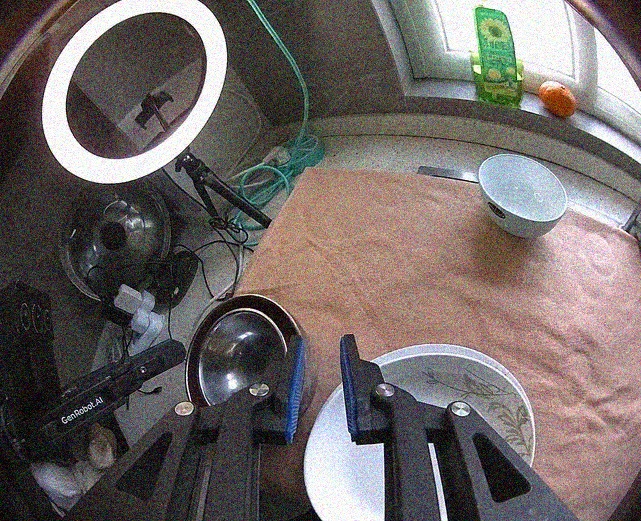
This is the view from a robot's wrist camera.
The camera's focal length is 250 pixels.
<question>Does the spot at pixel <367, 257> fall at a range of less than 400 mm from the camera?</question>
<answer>yes</answer>
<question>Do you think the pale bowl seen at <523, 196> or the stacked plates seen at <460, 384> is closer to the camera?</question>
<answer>the stacked plates</answer>
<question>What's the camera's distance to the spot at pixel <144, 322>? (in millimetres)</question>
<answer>roughly 403 mm</answer>
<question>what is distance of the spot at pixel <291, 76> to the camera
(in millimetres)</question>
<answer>roughly 388 mm</answer>
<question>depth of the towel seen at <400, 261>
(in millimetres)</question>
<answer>roughly 262 mm</answer>
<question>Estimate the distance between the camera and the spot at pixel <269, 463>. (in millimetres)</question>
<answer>roughly 216 mm</answer>
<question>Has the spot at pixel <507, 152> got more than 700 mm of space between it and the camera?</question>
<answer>no</answer>
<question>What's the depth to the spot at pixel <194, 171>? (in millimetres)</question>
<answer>roughly 324 mm</answer>
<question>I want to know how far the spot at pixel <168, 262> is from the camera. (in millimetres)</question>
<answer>roughly 482 mm</answer>
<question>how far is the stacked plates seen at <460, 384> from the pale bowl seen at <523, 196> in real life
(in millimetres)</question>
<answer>roughly 222 mm</answer>
